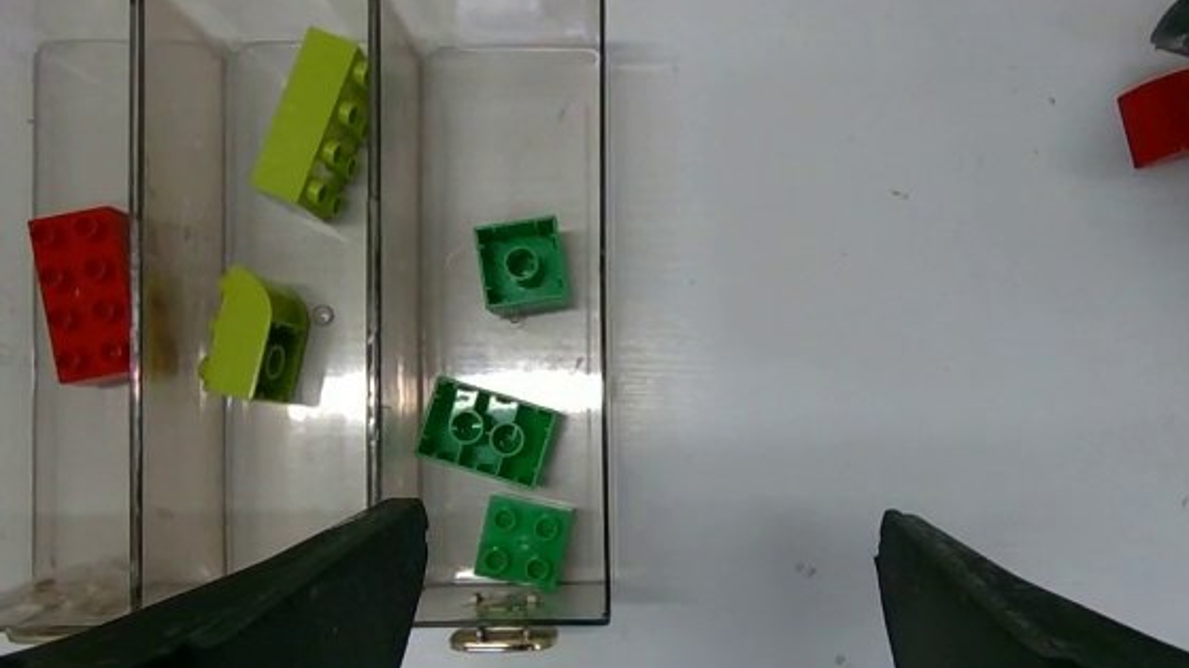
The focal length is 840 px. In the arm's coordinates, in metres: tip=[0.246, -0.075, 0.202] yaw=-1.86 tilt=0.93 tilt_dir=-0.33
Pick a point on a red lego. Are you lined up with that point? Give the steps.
Red lego: at (81, 243)
Going straight down, the gripper lands at: (637, 494)
Gap right in the picture ≈ -0.211 m
Gap up in the picture ≈ 0.093 m
Picture right, in the arm's axes = (cos(yaw), sin(yaw)) = (cos(-1.86), sin(-1.86)) = (-0.285, -0.958)
Picture up, in the arm's axes = (-sin(yaw), cos(yaw)) = (0.958, -0.285)
Move = gap right × picture right + gap up × picture up = -0.211 × (-0.285, -0.958) + 0.093 × (0.958, -0.285) = (0.149, 0.176) m
New position = tip + move = (0.246, -0.075) + (0.149, 0.176) = (0.395, 0.101) m
Length of the move = √(0.149² + 0.176²) = 0.231 m
Lined up (within 0.02 m)? 0.231 ≥ 0.02, so no
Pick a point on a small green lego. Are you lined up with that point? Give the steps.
Small green lego: at (309, 158)
Going straight down, the gripper lands at: (637, 494)
Gap right in the picture ≈ -0.122 m
Gap up in the picture ≈ 0.122 m
Picture right, in the arm's axes = (cos(yaw), sin(yaw)) = (cos(-1.86), sin(-1.86)) = (-0.285, -0.958)
Picture up, in the arm's axes = (-sin(yaw), cos(yaw)) = (0.958, -0.285)
Move = gap right × picture right + gap up × picture up = -0.122 × (-0.285, -0.958) + 0.122 × (0.958, -0.285) = (0.152, 0.082) m
New position = tip + move = (0.246, -0.075) + (0.152, 0.082) = (0.398, 0.007) m
Length of the move = √(0.152² + 0.082²) = 0.173 m
Lined up (within 0.02 m)? 0.173 ≥ 0.02, so no
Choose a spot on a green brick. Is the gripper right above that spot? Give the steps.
Green brick: at (483, 432)
Going straight down, the gripper lands at: (637, 494)
Gap right in the picture ≈ -0.059 m
Gap up in the picture ≈ 0.023 m
Picture right, in the arm's axes = (cos(yaw), sin(yaw)) = (cos(-1.86), sin(-1.86)) = (-0.285, -0.958)
Picture up, in the arm's axes = (-sin(yaw), cos(yaw)) = (0.958, -0.285)
Move = gap right × picture right + gap up × picture up = -0.059 × (-0.285, -0.958) + 0.023 × (0.958, -0.285) = (0.039, 0.050) m
New position = tip + move = (0.246, -0.075) + (0.039, 0.050) = (0.285, -0.025) m
Length of the move = √(0.039² + 0.050²) = 0.063 m
Lined up (within 0.02 m)? 0.063 ≥ 0.02, so no
